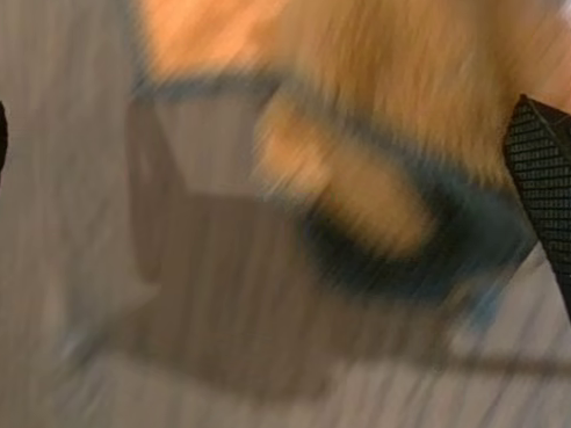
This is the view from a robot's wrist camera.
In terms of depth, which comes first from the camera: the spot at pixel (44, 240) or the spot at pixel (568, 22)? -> the spot at pixel (568, 22)
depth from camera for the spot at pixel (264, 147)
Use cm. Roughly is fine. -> about 21 cm
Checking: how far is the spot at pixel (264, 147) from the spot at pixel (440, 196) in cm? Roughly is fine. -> about 5 cm
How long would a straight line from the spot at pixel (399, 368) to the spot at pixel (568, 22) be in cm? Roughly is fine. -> about 11 cm
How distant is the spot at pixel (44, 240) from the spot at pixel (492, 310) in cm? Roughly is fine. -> about 14 cm
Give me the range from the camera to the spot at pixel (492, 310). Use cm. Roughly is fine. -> about 22 cm
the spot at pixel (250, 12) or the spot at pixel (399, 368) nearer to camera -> the spot at pixel (250, 12)
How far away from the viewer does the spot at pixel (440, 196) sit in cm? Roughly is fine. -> about 21 cm
